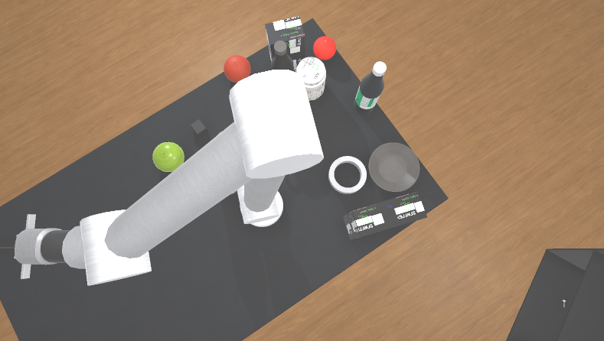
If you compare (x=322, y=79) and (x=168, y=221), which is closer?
(x=168, y=221)

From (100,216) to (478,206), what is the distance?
1.66m

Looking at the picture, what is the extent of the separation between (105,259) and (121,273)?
0.03 meters

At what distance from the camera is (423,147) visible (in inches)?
71.65

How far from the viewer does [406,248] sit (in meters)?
1.72

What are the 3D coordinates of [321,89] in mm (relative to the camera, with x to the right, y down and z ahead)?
(57, -230, 1071)

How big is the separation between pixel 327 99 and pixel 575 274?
4.734 ft

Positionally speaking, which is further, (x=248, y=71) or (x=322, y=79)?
(x=248, y=71)

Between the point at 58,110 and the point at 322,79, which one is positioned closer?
the point at 322,79

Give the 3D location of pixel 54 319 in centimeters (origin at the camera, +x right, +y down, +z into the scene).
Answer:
(-65.6, 39.5, 98.6)

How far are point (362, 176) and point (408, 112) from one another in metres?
0.94

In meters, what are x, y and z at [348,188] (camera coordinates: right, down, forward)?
(0.128, 0.049, 1.035)

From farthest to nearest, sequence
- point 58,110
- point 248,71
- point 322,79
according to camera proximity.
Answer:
point 58,110
point 248,71
point 322,79

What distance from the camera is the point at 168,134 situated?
3.577 feet

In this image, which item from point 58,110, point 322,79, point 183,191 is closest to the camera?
point 183,191

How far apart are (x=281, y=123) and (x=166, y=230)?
0.23 metres

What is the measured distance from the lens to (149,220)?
0.49m

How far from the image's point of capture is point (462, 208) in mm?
1761

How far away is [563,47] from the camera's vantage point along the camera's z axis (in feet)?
6.32

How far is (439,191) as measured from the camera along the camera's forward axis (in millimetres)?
1058

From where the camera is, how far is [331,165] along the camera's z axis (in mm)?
1048

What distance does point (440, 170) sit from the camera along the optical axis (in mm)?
1797

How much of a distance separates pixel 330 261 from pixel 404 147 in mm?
378
